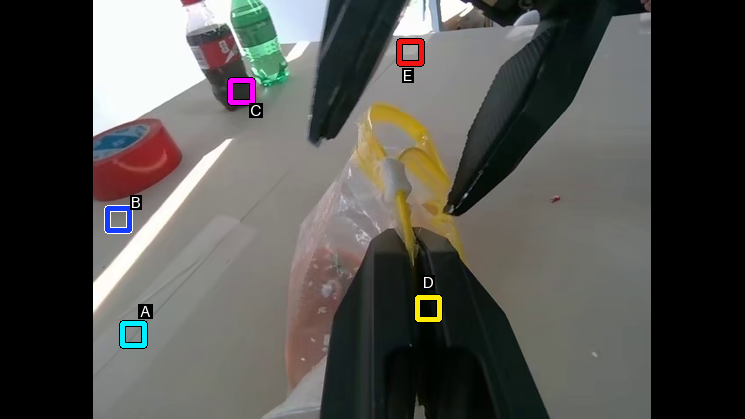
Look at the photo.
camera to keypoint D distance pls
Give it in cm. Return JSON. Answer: {"estimate_cm": 7}
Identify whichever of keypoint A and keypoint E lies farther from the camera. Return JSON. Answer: {"estimate": "keypoint E"}
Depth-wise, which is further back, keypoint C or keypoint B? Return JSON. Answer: {"estimate": "keypoint C"}
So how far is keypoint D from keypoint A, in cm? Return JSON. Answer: {"estimate_cm": 25}
